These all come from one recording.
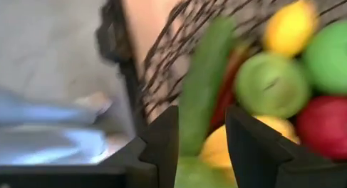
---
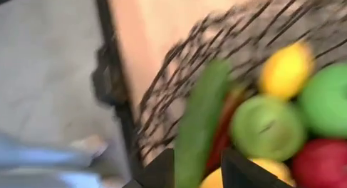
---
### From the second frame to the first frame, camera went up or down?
Down.

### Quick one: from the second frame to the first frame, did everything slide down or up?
Up.

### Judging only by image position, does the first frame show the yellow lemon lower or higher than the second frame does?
Higher.

